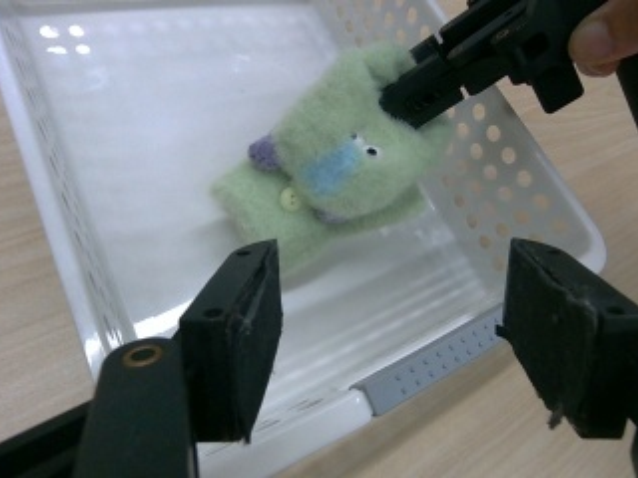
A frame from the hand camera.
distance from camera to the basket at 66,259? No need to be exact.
About 13 cm.
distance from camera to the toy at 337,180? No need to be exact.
About 20 cm.
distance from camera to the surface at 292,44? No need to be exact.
About 31 cm.
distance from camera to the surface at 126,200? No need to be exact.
About 23 cm.
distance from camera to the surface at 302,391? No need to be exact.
About 21 cm.
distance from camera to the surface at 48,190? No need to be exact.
About 14 cm.
